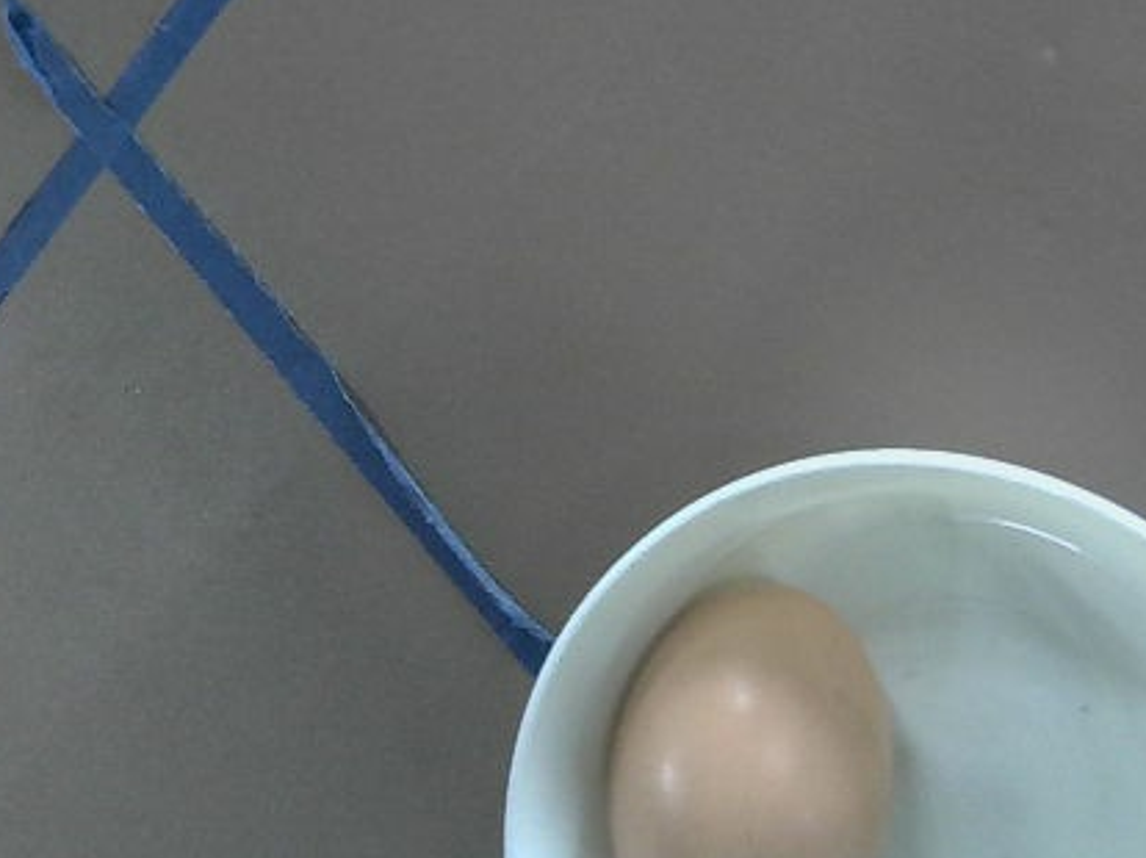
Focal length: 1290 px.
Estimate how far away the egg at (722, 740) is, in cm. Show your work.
True size: about 4.3 cm
Endpoints: (613, 740), (892, 740)
Apparent size = 892 - 613 = 279 px
Depth = focal length * true size / apparent size = 1290 * 4.3 / 279 = 19.9 cm
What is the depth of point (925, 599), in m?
0.216
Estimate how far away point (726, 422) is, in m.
0.232
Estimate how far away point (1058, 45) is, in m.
0.215
